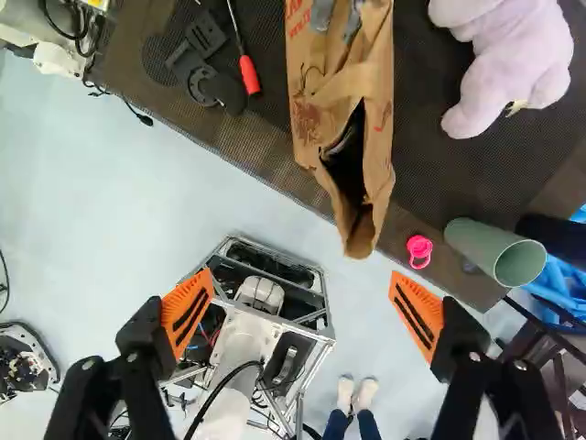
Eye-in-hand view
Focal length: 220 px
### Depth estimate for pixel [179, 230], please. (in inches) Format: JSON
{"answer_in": 48.9}

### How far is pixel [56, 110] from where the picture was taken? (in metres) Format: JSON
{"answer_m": 1.048}

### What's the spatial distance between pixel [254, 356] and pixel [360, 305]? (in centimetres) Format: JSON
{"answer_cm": 87.8}

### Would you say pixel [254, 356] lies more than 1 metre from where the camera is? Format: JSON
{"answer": false}

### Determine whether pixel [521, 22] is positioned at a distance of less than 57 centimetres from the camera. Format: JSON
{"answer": true}

